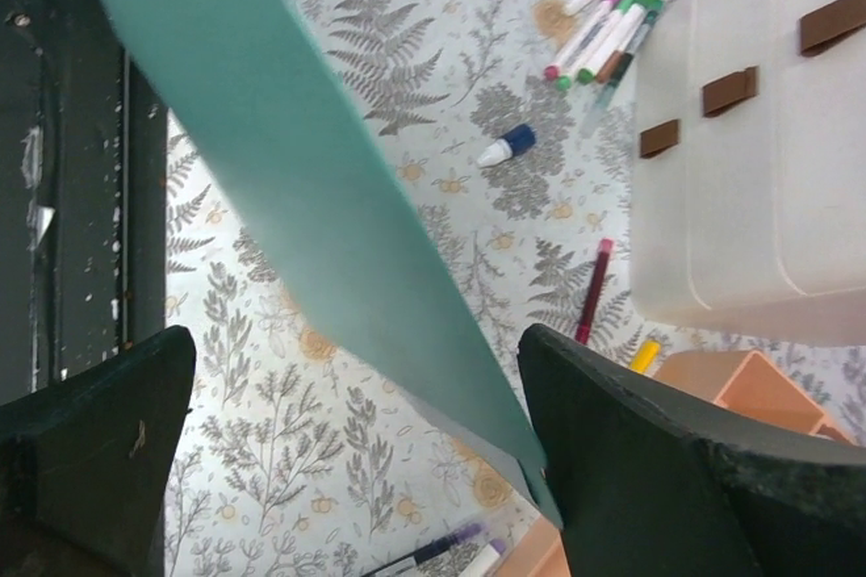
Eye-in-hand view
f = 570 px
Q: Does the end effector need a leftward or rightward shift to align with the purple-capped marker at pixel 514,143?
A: Right
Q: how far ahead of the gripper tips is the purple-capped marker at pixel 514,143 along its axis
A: 29.1 cm
